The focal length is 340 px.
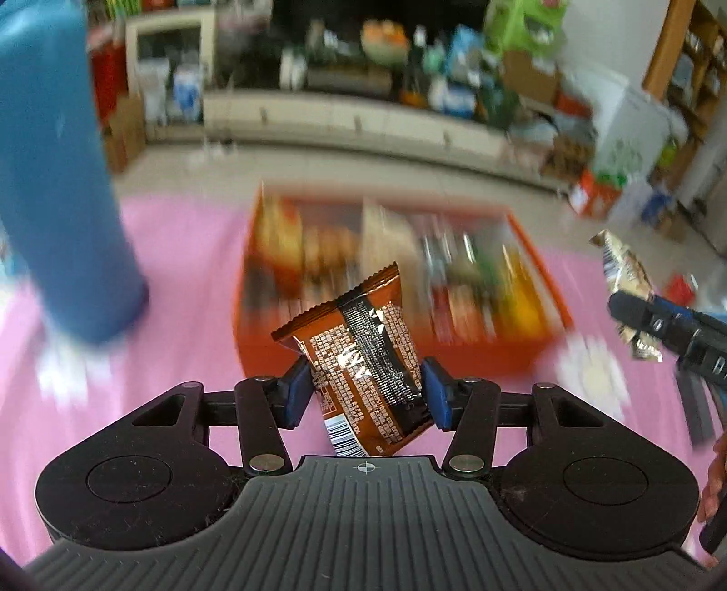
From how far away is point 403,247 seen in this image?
272mm

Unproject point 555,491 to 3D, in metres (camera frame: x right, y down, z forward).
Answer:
(0.035, 0.039, 0.048)

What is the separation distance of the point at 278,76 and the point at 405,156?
69.9 centimetres

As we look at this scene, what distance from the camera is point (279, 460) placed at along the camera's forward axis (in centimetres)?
6.2

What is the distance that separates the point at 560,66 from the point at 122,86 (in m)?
2.344

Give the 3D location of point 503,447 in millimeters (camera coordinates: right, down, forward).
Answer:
(125, 152, 276)

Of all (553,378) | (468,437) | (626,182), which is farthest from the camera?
(626,182)

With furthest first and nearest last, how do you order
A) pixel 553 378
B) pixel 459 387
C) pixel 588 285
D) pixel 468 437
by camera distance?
pixel 588 285 > pixel 553 378 > pixel 459 387 > pixel 468 437

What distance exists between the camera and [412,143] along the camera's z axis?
1.411m

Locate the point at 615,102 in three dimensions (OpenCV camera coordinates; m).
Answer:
(1.269, -0.949, 1.218)

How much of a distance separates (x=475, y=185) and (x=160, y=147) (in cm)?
150.7

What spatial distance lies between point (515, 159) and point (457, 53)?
0.579 m

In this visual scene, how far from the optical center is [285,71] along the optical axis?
118.4 centimetres

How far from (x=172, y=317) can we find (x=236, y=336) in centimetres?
14.9

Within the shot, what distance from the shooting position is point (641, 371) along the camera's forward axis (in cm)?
36.9

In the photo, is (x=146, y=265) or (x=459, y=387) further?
(x=146, y=265)

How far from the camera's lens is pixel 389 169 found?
1.418m

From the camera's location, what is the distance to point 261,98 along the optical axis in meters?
1.200

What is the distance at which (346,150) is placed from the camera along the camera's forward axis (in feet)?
4.792

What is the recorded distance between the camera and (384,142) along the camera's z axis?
1.396 meters

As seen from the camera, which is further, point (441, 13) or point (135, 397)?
point (441, 13)

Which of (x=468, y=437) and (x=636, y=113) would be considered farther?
(x=636, y=113)

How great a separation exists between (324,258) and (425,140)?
1.297m
